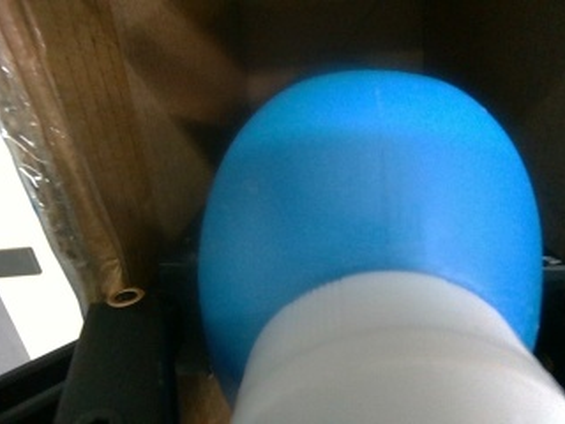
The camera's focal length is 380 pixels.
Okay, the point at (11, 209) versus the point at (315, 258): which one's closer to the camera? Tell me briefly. Closer: the point at (315, 258)
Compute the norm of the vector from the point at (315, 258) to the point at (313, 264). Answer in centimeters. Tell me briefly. Approximately 0.1 centimeters.
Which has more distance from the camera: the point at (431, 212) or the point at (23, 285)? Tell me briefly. That would be the point at (23, 285).
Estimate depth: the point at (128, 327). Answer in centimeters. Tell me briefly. 6.8 centimeters.
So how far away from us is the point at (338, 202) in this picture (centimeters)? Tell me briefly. About 6.5 centimeters from the camera.
